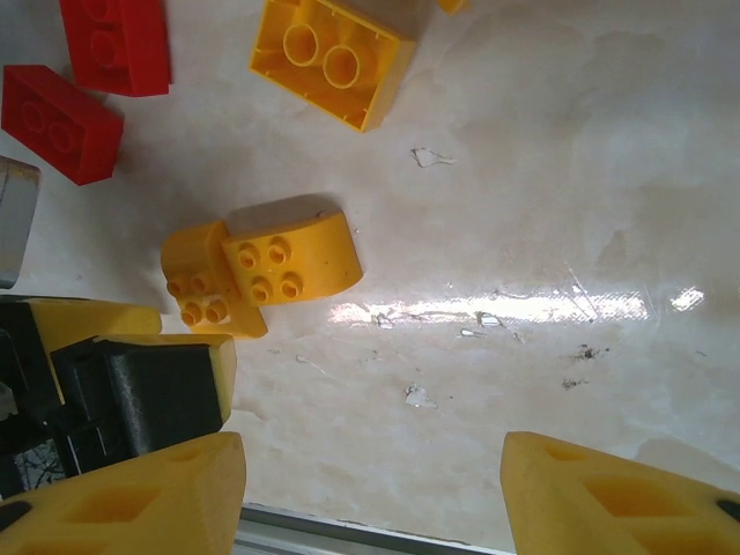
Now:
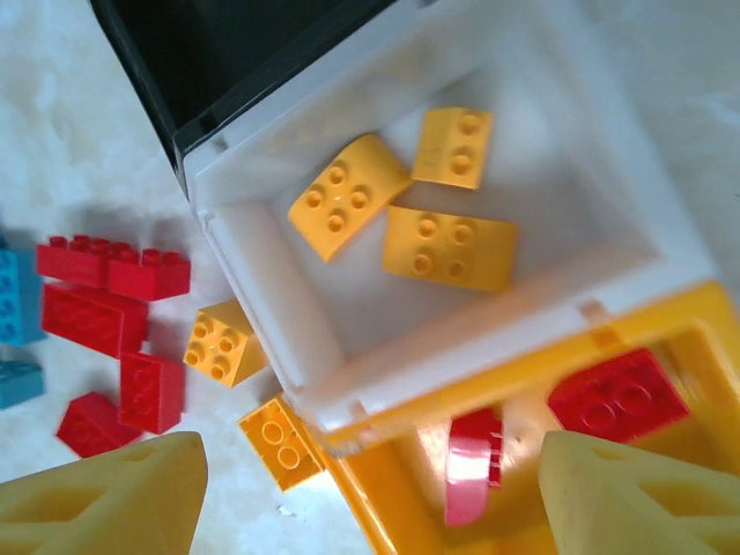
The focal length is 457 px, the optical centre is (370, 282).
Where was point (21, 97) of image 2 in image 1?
out of view
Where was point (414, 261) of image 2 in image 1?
out of view
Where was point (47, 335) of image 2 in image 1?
out of view
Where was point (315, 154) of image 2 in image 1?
out of view
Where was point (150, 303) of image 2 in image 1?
out of view
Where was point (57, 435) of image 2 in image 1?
[4, 127]
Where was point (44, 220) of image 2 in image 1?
out of view
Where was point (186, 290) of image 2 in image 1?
out of view
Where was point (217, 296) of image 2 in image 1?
out of view
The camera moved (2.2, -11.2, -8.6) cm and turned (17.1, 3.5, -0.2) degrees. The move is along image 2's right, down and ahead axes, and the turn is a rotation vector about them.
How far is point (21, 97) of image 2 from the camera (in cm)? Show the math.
Match in image 1: out of view, so can't triangulate
Estimated depth: about 29.7 cm
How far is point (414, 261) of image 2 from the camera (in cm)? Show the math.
Match in image 1: out of view, so can't triangulate
Estimated depth: about 21.1 cm
